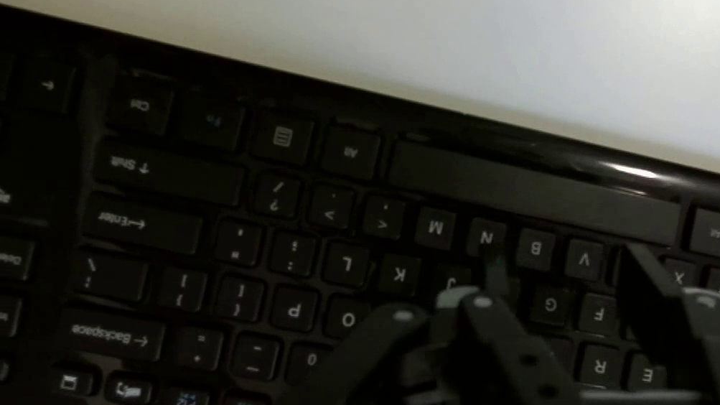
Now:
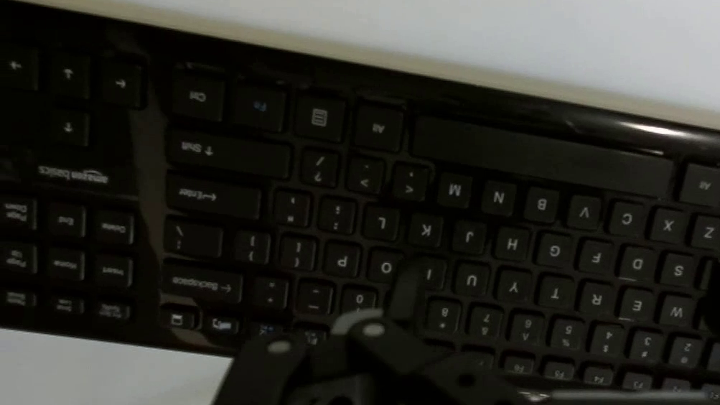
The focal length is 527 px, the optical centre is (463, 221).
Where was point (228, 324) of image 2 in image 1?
[137, 391]
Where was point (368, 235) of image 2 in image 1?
[329, 279]
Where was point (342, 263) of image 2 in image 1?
[293, 312]
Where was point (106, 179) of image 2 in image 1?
[8, 198]
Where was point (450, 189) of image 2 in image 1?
[430, 227]
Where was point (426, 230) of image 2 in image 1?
[400, 274]
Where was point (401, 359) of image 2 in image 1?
on the gripper
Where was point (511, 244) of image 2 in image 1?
hidden
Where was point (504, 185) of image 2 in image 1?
[493, 224]
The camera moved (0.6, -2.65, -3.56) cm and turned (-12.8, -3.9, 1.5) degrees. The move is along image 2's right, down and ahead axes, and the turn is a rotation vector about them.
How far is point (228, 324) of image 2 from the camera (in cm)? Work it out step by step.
Same point in image 1: (137, 391)
Lens distortion: small
Corrected for the turn = (137, 391) rotated by (12.8, 3.9, -1.5) degrees = (201, 271)
Disparity in y = 271 - 324 = -53 px
Pixels from centre = 271 - 221 = 50 px
Depth = (focal length * move down - pixels from centre * move ahead) / disparity = (527 * (-2.65) - 50 * (-3.56)) / (-53) = (-1396.55 - (-178)) / (-53) = -1218.55 / (-53) = 23.0 cm
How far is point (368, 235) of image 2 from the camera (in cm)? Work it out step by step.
Same point in image 1: (329, 279)
Lens distortion: small
Corrected for the turn = (329, 279) rotated by (12.8, 3.9, -1.5) degrees = (367, 164)
Disparity in y = 164 - 235 = -71 px
Pixels from centre = 164 - 221 = -57 px
Depth = (focal length * move down - pixels from centre * move ahead) / disparity = (527 * (-2.65) - (-57) * (-3.56)) / (-71) = (-1396.55 - 202.92) / (-71) = -1599.47 / (-71) = 22.5 cm
